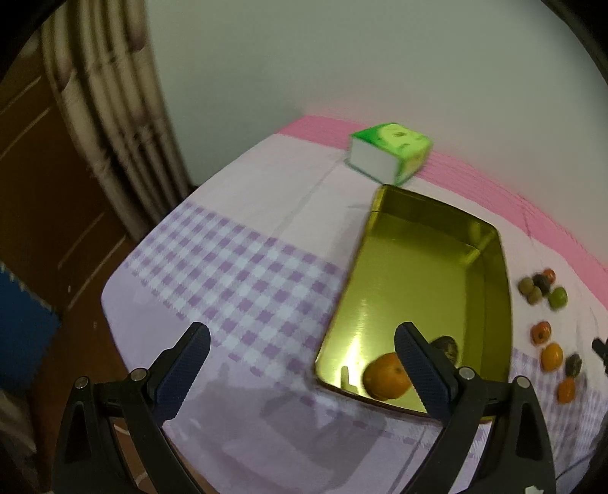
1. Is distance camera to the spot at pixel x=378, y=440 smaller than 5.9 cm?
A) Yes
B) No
B) No
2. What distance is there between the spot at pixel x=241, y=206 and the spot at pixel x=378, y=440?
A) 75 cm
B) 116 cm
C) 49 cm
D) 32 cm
D) 32 cm
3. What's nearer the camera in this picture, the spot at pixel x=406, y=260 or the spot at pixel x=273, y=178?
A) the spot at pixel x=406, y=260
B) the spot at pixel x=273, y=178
A) the spot at pixel x=406, y=260
